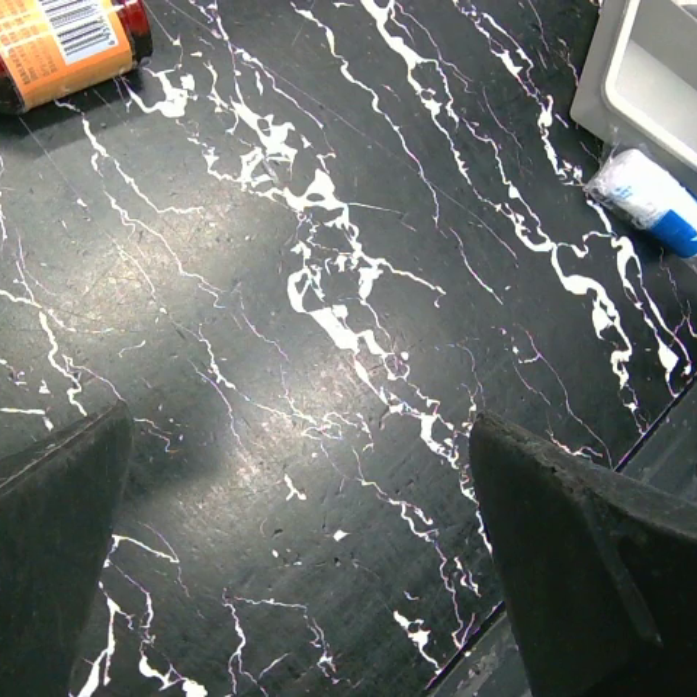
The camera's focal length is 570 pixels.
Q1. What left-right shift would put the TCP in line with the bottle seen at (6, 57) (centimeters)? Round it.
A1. Should be 11 centimetres left.

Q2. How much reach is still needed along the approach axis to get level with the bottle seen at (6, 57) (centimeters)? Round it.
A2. Close to 14 centimetres.

